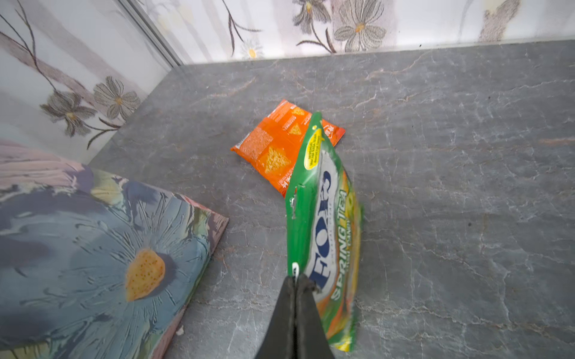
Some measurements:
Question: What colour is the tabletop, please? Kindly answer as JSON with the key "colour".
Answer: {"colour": "grey"}

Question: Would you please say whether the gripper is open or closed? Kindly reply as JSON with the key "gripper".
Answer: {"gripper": "closed"}

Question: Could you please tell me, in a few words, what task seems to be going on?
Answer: Picking up a green packet

Question: Tell me the distance from the viewpoint to the spot at pixel (479, 171).
Answer: 23.1 centimetres

